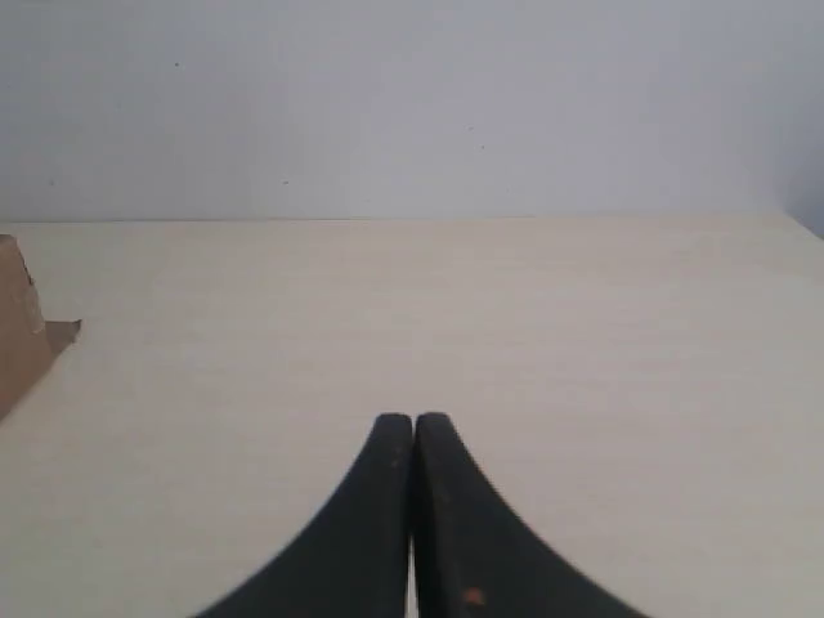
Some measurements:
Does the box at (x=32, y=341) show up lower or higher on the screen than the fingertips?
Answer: The box at (x=32, y=341) is higher in the 2D image.
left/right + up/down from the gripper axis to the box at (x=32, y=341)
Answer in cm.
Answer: Shift 26.0 cm to the left and 12.2 cm down.
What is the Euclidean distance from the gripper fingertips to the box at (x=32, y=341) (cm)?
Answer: 42.0 cm in a straight line.
